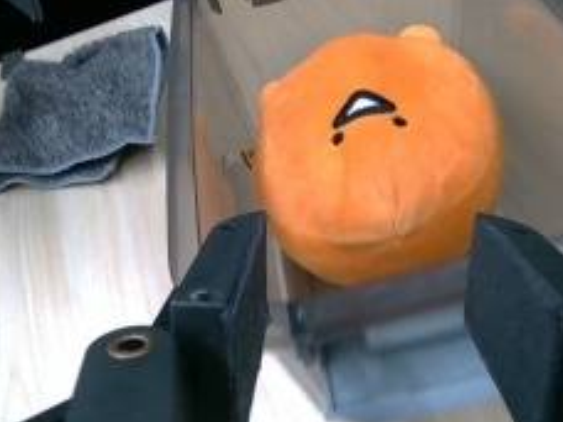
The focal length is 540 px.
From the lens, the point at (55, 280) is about 0.344 metres away.
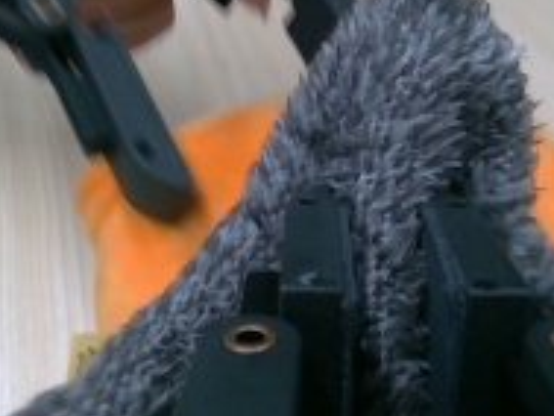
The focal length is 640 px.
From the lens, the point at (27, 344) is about 0.224 metres away.
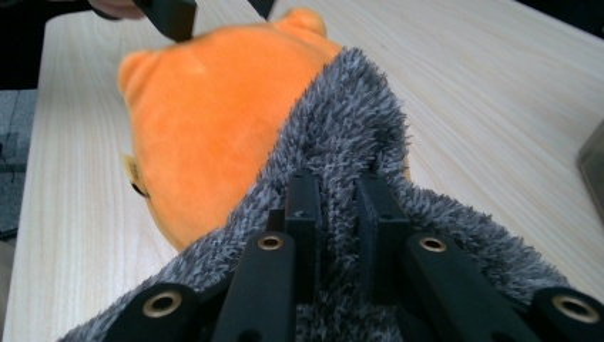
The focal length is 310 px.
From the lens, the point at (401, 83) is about 0.302 metres away.
